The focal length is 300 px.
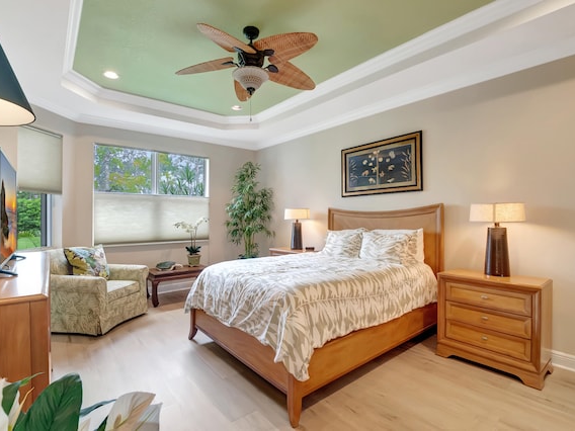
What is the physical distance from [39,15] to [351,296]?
10.1 feet

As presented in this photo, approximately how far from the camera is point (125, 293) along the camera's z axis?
11.3 ft

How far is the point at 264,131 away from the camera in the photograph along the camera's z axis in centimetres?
502

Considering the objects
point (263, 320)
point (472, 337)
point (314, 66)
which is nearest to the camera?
point (263, 320)

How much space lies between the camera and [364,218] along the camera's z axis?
4093 mm

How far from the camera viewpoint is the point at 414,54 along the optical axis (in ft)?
9.44

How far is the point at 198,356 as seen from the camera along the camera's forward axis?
2712 mm

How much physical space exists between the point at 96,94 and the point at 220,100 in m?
1.52

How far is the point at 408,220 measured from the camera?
12.0 feet

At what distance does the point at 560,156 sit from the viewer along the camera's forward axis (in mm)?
2656

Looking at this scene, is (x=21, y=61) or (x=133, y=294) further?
(x=133, y=294)

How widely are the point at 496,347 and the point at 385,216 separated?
1789 mm

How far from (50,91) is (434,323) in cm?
495

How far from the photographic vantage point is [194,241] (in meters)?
5.25

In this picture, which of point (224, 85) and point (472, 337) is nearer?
point (472, 337)

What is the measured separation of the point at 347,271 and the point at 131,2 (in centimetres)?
273

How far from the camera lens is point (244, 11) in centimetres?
237

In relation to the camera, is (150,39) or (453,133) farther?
(453,133)

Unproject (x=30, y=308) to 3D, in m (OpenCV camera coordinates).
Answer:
(-1.00, 0.36, 1.14)

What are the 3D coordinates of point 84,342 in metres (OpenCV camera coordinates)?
(-2.02, 1.27, 2.94)

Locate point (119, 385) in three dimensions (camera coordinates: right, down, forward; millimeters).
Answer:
(-1254, 1274, 2212)

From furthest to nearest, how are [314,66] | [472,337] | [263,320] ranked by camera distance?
[314,66], [472,337], [263,320]

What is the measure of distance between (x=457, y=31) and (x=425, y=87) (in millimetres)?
862
